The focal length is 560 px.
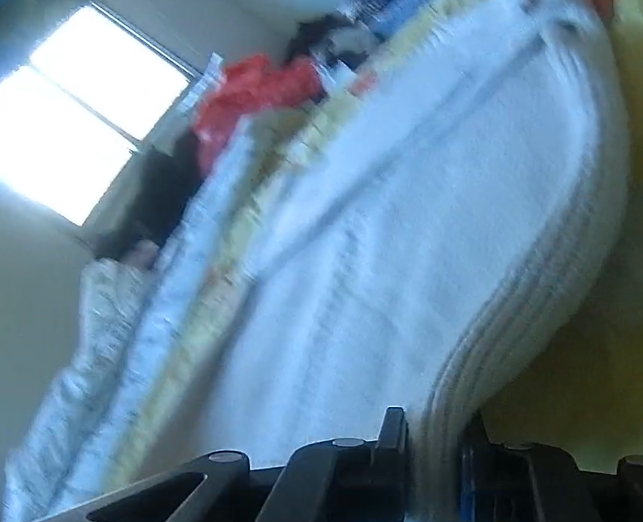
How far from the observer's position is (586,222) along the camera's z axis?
0.427 feet

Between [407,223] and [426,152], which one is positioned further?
[426,152]

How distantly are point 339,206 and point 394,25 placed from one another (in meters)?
0.72

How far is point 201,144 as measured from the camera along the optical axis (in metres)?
1.40

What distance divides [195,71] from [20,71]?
952mm

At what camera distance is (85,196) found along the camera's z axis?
243.9 centimetres

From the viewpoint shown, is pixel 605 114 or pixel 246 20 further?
pixel 246 20

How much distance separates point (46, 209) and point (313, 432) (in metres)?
2.39

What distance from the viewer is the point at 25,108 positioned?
2.38 m

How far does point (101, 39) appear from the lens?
266.0 centimetres

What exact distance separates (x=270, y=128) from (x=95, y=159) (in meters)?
1.79

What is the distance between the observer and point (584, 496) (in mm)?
69

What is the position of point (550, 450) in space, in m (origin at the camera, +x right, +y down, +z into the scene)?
(0.038, 0.033, 0.087)

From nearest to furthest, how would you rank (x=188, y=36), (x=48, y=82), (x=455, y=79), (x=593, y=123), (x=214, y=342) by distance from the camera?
1. (x=593, y=123)
2. (x=455, y=79)
3. (x=214, y=342)
4. (x=48, y=82)
5. (x=188, y=36)

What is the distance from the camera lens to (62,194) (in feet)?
7.83

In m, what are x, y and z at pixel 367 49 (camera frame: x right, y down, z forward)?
(0.081, -0.426, 1.081)

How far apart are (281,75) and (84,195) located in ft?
4.95

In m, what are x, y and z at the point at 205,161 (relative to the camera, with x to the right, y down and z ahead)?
(-0.296, -0.249, 1.392)

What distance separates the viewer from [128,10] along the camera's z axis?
275.9 centimetres

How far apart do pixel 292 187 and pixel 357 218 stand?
24.4 centimetres

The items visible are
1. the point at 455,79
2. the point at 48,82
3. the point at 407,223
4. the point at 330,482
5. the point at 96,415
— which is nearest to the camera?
the point at 330,482

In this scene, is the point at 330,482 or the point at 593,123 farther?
the point at 593,123

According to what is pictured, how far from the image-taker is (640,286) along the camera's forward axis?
16.0 cm
